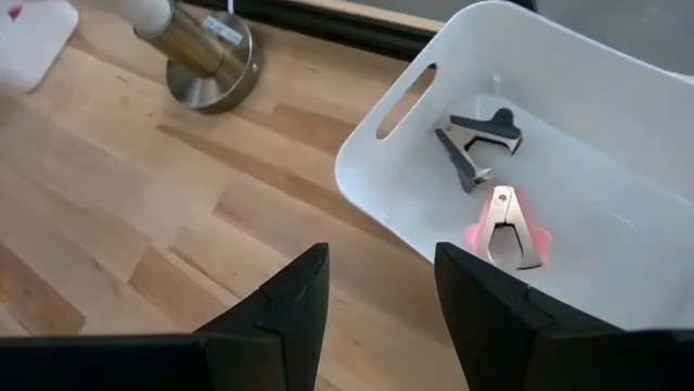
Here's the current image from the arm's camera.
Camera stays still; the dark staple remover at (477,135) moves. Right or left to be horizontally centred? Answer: left
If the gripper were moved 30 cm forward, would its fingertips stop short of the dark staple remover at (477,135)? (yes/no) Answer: no
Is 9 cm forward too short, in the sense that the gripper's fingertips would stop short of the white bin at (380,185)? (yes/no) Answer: yes
